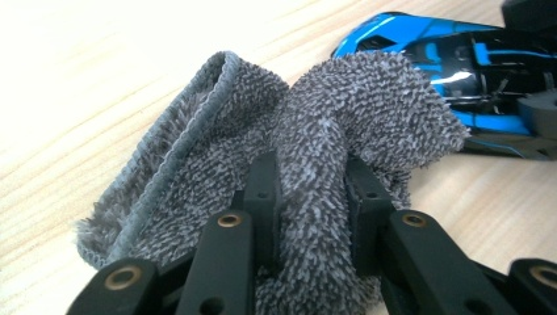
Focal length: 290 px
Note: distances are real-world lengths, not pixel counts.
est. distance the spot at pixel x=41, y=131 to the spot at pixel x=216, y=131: 106 mm
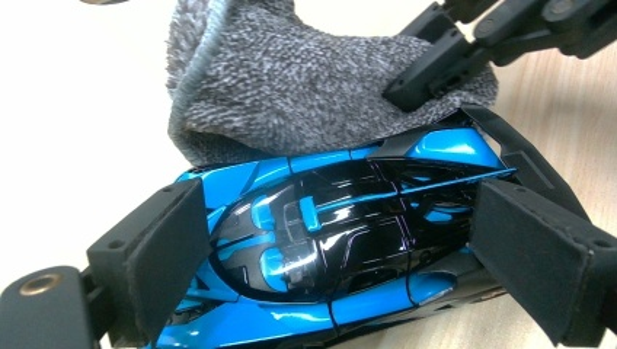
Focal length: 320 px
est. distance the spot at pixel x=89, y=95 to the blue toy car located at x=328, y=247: 157 mm
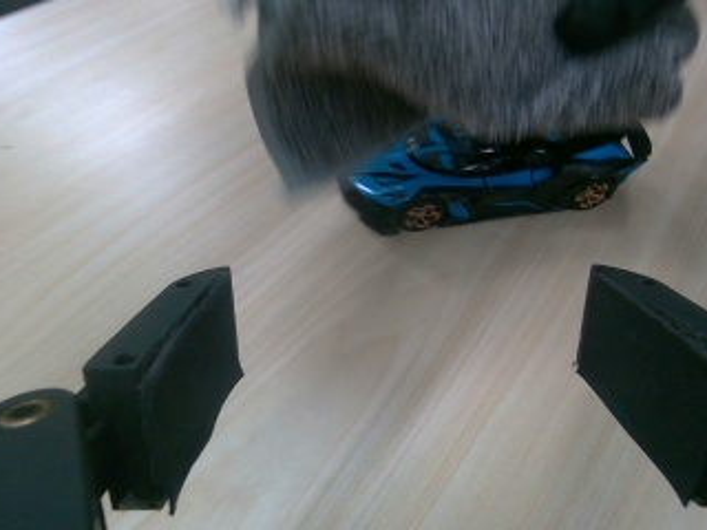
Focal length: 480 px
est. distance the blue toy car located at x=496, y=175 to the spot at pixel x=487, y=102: 95 mm
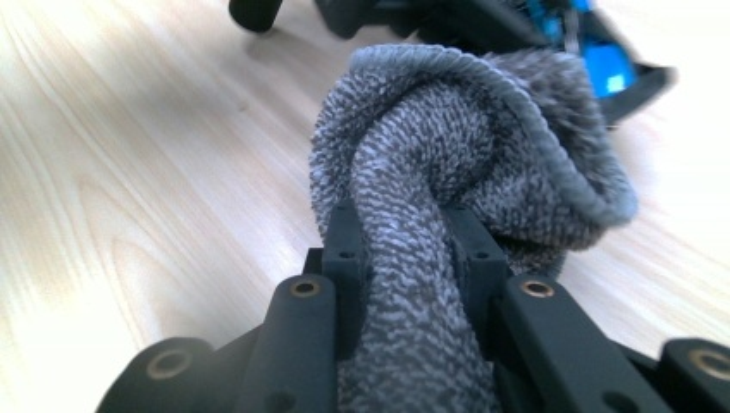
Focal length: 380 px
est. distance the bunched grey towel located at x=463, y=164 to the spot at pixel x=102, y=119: 192 mm
